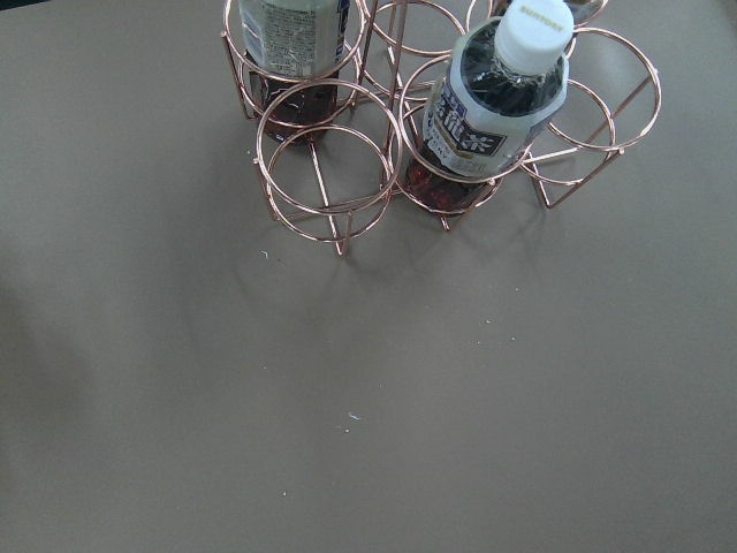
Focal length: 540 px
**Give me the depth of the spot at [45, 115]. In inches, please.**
16.3

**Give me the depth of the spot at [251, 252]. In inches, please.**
16.0

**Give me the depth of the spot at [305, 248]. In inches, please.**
16.2

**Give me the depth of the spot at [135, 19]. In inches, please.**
17.2

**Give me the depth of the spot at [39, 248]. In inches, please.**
15.5

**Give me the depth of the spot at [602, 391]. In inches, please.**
16.1

